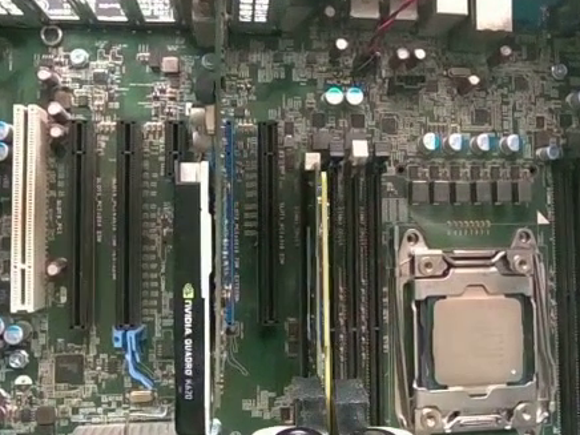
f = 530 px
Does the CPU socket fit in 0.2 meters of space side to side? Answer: Yes.
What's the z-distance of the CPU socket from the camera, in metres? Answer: 0.241 meters.
